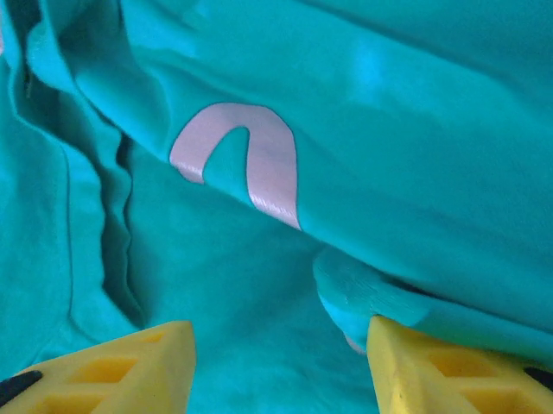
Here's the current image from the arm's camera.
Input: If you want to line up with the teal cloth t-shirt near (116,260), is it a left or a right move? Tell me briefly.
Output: The teal cloth t-shirt? left.
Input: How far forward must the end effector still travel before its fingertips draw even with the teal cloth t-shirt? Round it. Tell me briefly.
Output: Around 0.05 meters forward.
